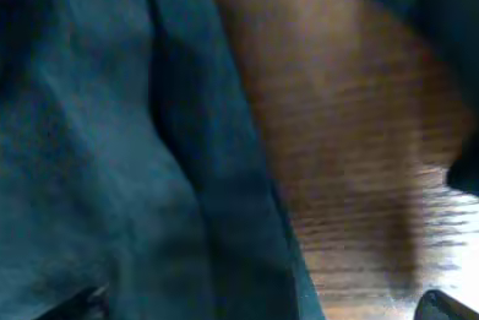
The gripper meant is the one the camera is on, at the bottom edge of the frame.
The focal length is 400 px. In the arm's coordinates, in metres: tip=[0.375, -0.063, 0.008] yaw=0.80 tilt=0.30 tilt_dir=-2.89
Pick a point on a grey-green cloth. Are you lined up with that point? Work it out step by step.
Grey-green cloth: at (71, 172)
Going straight down, the gripper lands at: (275, 277)
Error right in the image ≈ -0.060 m
Error up in the image ≈ 0.025 m
Image right, in the arm's axes = (cos(yaw), sin(yaw)) = (cos(0.80), sin(0.80)) = (0.697, 0.717)
Image up, in the arm's axes = (-sin(yaw), cos(yaw)) = (-0.717, 0.697)
Move = error right * image right + error up * image up = -0.060 * (0.697, 0.717) + 0.025 * (-0.717, 0.697) = (-0.060, -0.026) m
Target = tip + move = (0.375, -0.063) + (-0.060, -0.026) = (0.315, -0.089) m
Distance to move = sqrt((-0.060)^2 + (-0.026)^2) = 0.065 m
Lined up (within 0.02 m)? 0.065 >= 0.02, so no
